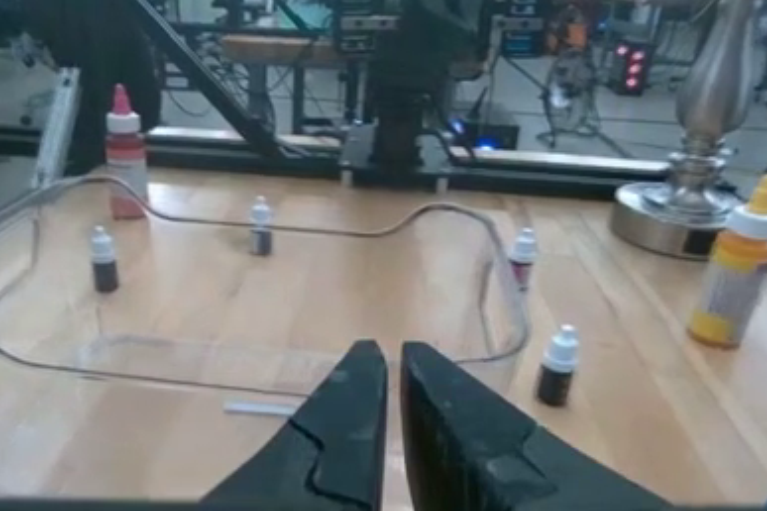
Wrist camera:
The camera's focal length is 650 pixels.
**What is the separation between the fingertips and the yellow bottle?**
About 0.402 meters

